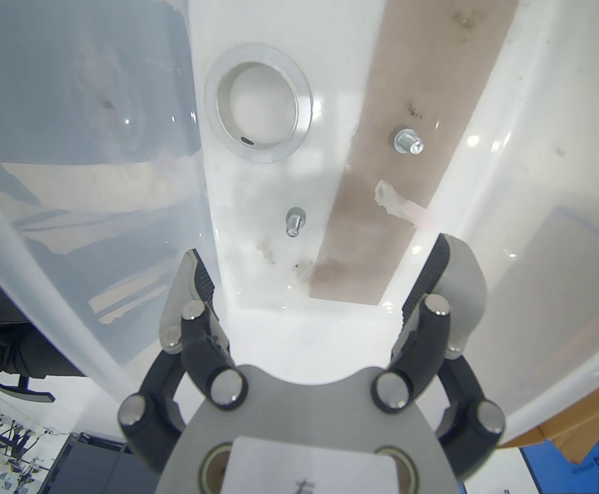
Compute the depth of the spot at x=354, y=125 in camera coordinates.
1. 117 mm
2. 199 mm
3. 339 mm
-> 1. 117 mm
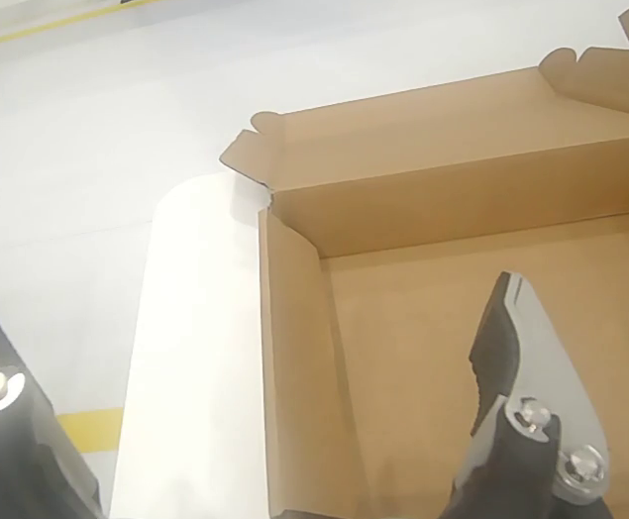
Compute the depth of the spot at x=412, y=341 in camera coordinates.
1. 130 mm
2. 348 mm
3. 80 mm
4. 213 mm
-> 2. 348 mm
